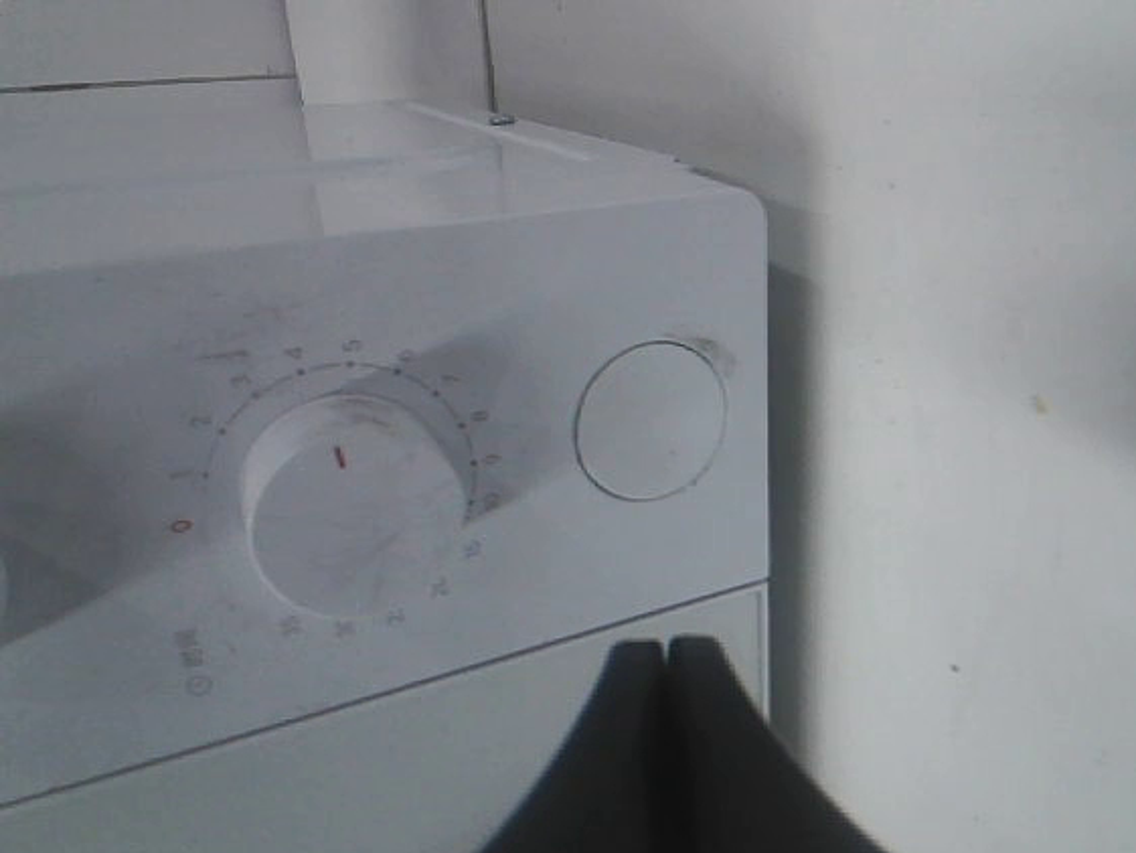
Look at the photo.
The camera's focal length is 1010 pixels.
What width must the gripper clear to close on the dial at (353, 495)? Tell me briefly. Looks like 0.036 m.
